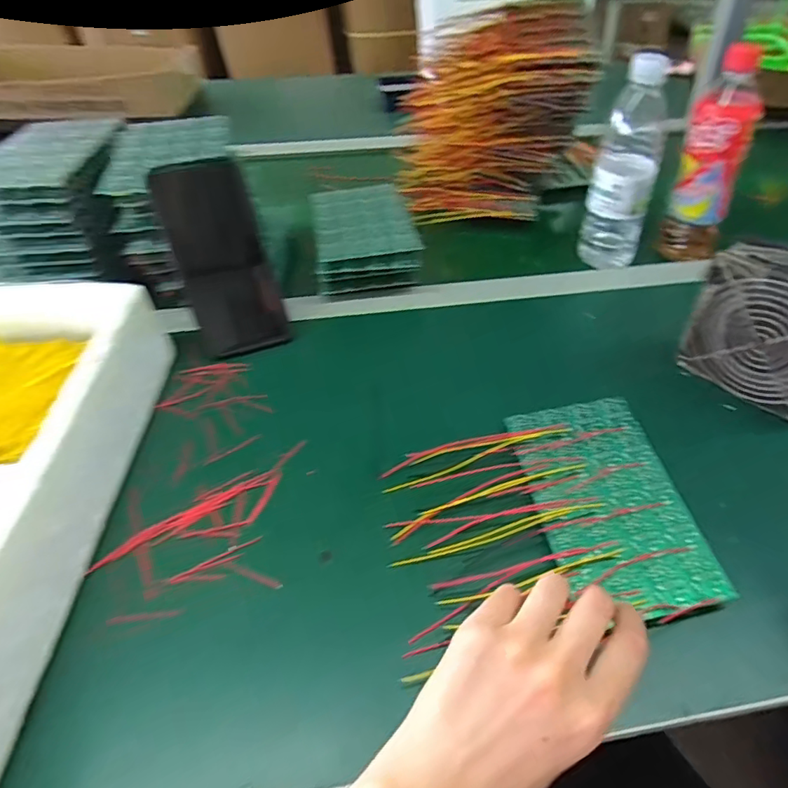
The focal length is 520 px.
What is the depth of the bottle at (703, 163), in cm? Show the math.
Edges: (750, 42), (672, 261)
Actual size ≈ 25.3 cm
Size in pixels = √((750 − 672)² + (261 − 42)²) = 232 px
Depth = focal length × actual size ÷ size in pixels = 520 × 25.3 ÷ 232 = 56.7 cm
